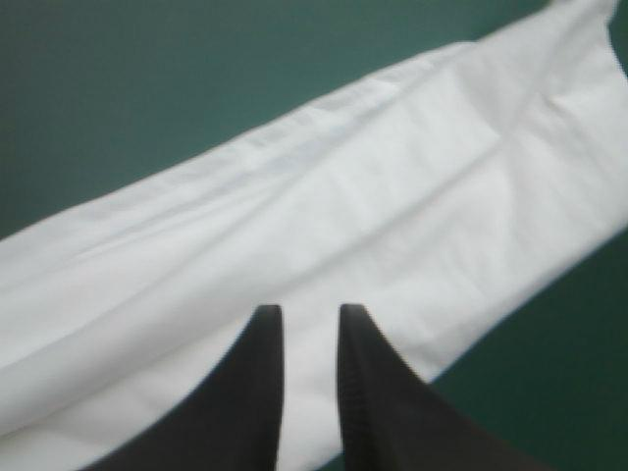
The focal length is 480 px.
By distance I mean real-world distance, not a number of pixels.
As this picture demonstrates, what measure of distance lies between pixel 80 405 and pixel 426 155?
0.696 ft

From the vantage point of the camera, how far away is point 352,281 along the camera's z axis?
247 millimetres

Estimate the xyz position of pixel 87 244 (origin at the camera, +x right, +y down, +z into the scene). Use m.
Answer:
(-0.100, 0.015, 0.219)

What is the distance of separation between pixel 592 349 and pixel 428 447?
0.942 ft

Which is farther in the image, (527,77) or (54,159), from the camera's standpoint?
(527,77)

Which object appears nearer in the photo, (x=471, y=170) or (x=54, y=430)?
(x=54, y=430)

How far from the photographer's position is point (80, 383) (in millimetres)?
202

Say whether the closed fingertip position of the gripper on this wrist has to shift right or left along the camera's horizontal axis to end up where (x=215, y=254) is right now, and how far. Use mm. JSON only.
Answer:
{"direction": "left", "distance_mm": 48}

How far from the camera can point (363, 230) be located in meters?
0.254

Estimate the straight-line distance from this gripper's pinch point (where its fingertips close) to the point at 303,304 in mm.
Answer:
121

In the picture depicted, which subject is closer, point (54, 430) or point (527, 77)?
point (54, 430)

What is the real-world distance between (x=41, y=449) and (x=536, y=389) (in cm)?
25.3

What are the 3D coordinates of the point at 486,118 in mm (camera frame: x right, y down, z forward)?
(108, -57, 298)

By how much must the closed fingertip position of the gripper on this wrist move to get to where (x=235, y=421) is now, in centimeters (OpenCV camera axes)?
(-1.2, -0.1, -5.0)

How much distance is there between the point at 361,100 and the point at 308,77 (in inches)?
1.31

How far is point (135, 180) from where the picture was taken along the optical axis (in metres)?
0.237

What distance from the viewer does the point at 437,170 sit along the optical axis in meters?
0.279

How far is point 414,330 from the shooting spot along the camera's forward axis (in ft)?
0.840

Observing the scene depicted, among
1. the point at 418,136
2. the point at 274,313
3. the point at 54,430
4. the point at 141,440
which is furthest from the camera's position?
the point at 418,136

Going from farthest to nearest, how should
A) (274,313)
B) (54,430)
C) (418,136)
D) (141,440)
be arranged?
(418,136), (54,430), (274,313), (141,440)

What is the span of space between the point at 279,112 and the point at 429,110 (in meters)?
0.090

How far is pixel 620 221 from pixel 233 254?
0.245 meters

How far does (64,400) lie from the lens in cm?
20.1

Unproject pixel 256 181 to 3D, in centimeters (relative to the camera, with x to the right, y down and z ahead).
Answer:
(-2.8, -1.6, 25.1)

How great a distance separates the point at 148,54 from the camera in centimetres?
25.2

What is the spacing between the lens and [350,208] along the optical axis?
0.254 metres

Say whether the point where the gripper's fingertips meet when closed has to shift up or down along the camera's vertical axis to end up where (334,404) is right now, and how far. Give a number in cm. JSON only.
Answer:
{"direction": "down", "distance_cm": 6.1}
